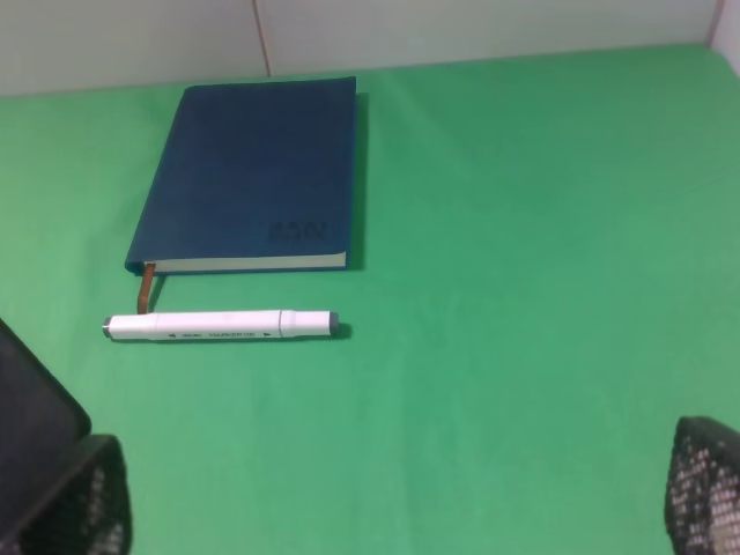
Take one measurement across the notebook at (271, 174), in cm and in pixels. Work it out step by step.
Actual size ≈ 15.8 cm
Edge pixels: (153, 179), (352, 172)
Size in the image = √((352 − 153)² + (179 − 172)²) = 199 px
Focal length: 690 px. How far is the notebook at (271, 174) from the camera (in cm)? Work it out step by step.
Depth = focal length × actual size / size in the image = 690 × 15.8 / 199 = 54.8 cm
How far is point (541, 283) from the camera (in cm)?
47.1
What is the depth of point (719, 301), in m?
0.450
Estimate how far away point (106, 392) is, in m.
0.437
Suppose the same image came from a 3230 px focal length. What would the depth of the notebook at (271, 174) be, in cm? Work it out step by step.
Depth = focal length × actual size / size in the image = 3230 × 15.8 / 199 = 256.5 cm
